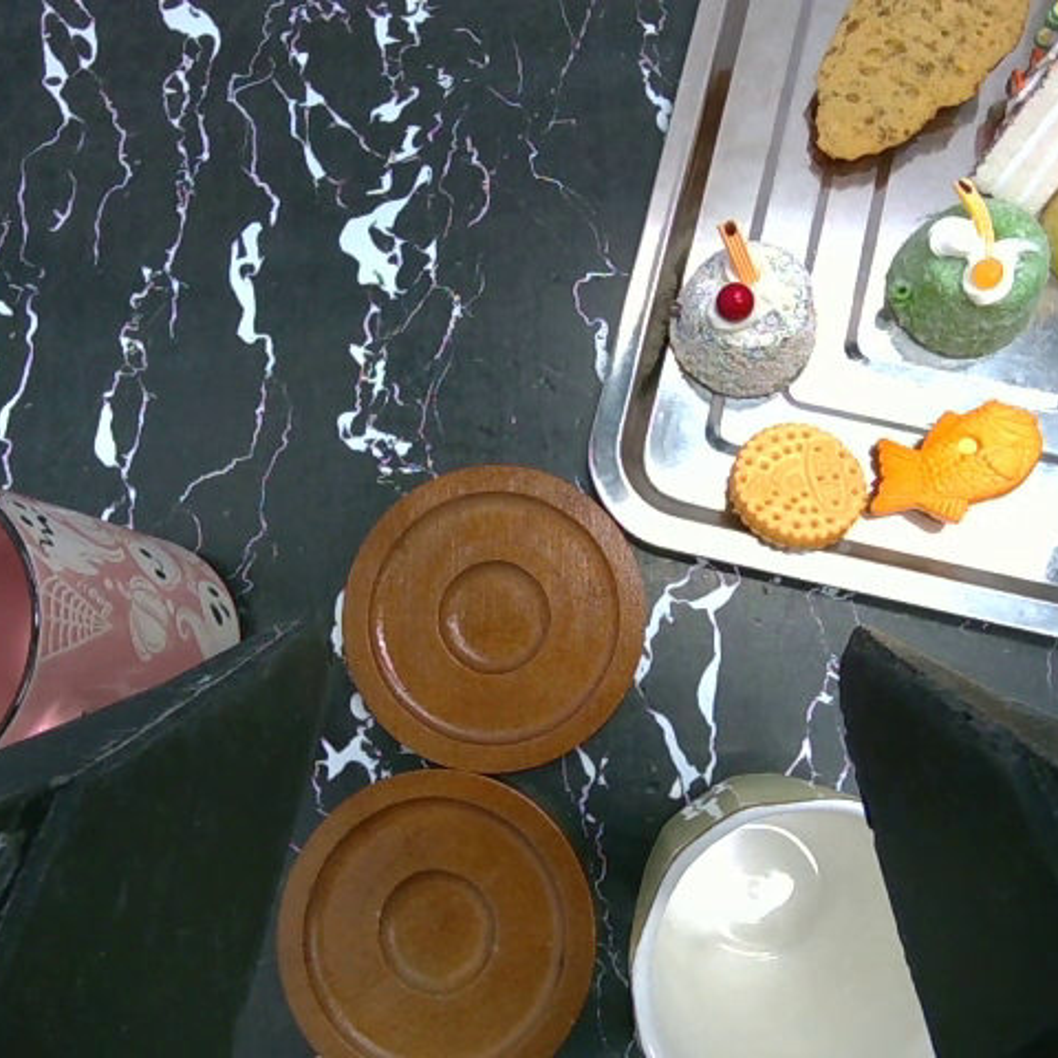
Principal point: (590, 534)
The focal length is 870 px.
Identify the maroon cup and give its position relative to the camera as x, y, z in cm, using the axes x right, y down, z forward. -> (-13.3, 1.9, 20.8)
